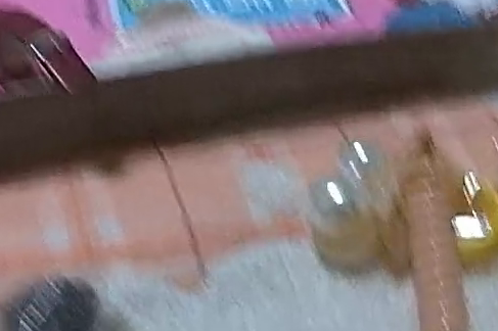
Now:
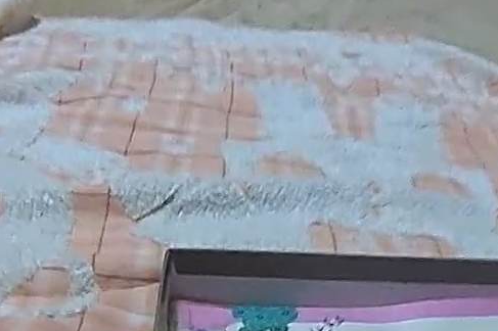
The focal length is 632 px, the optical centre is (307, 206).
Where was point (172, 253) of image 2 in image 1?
out of view
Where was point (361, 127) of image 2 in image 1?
out of view
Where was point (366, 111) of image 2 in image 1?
out of view
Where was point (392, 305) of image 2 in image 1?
out of view
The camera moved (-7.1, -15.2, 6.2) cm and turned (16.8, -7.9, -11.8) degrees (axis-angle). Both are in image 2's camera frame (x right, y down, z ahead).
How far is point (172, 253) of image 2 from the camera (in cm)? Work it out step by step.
Same point in image 1: out of view, so can't triangulate
Depth ≈ 33.7 cm
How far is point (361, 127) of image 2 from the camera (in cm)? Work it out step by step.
Same point in image 1: out of view, so can't triangulate
Depth ≈ 57.2 cm
